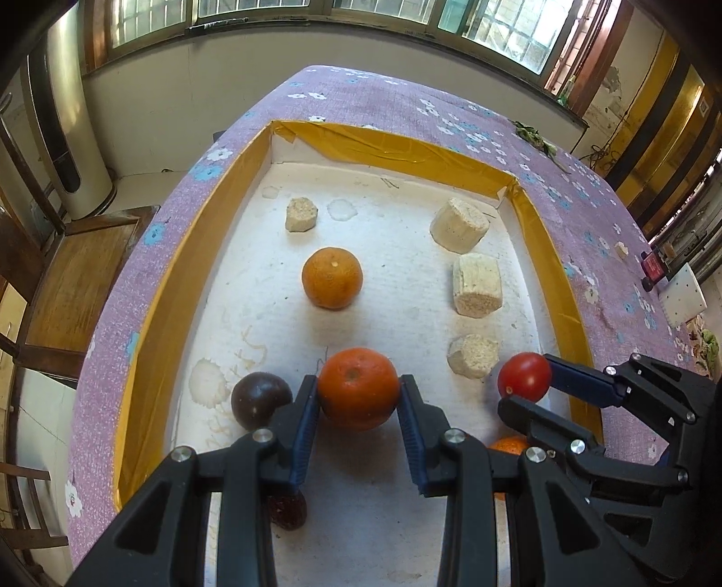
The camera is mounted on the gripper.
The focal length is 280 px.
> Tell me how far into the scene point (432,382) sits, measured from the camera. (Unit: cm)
14.3 cm
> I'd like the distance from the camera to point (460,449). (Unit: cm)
7.0 cm
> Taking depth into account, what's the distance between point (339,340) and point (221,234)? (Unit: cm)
9.5 cm
